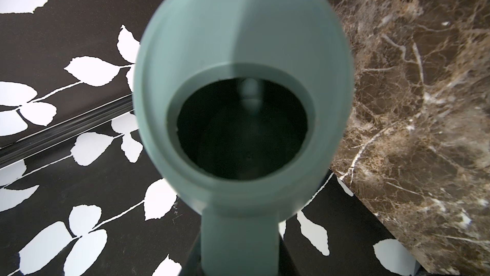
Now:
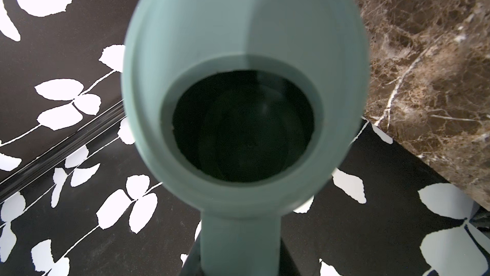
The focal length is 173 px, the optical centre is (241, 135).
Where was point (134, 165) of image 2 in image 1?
[84, 192]
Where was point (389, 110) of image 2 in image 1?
[352, 169]
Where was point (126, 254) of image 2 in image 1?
out of view
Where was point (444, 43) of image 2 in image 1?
[398, 128]
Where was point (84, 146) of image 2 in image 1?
[21, 160]
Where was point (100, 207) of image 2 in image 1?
[27, 244]
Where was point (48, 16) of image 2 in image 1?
[8, 14]
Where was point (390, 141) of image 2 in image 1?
[351, 194]
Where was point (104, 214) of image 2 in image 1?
[29, 255]
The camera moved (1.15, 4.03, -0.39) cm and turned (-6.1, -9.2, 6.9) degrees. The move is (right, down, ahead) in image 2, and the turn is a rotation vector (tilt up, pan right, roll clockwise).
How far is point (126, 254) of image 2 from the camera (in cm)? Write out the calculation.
In image 1: out of view, so can't triangulate
Depth ≈ 37.9 cm
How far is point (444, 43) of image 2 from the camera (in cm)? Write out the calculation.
In image 1: (398, 128)
Lens distortion: small, but non-square pixels can throw off triangulation
Depth ≈ 20.5 cm
